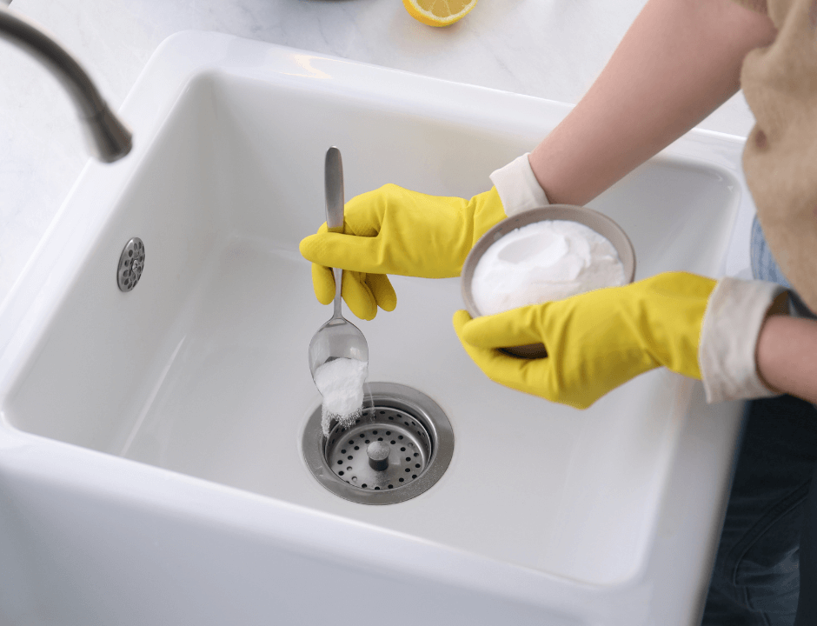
Can the hand, opened 20 cm, get around the bowl of white powder near (544, 262)? Answer yes or no.
yes
For the bowl of white powder near (544, 262) and the metal spoon, which is farther from the camera?
metal spoon
What's the metal sink strainer's width (centimeters)? Leave out the unit.
12
What's the as-the-crow-flies distance from the metal sink strainer near (382, 447) to the bowl of white powder near (544, 262) (centimeters)? Leave out the unit.
24
